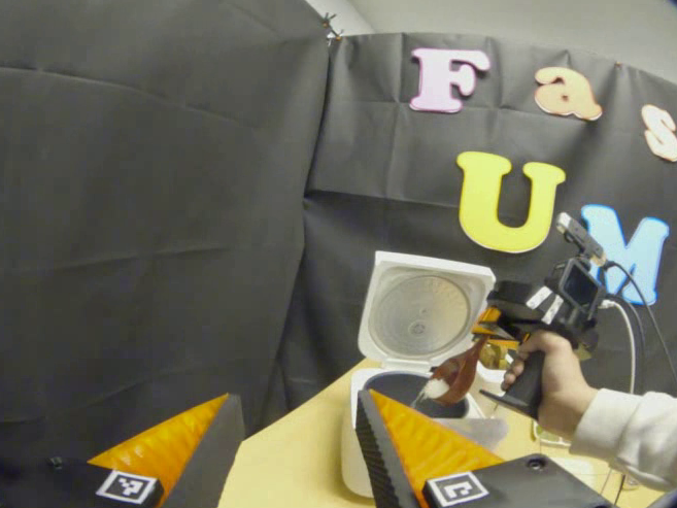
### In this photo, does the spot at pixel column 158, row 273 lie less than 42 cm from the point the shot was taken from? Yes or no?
No.

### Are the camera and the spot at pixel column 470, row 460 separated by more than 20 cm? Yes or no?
No.

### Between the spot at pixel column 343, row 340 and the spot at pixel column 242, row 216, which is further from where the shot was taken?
spot at pixel column 343, row 340

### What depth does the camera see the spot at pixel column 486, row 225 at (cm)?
96.2

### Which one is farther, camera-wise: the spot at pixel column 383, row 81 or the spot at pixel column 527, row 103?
spot at pixel column 383, row 81

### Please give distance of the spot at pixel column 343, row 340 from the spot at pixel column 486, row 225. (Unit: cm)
66.5

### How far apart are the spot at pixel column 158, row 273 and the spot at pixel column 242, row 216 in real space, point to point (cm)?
32.4

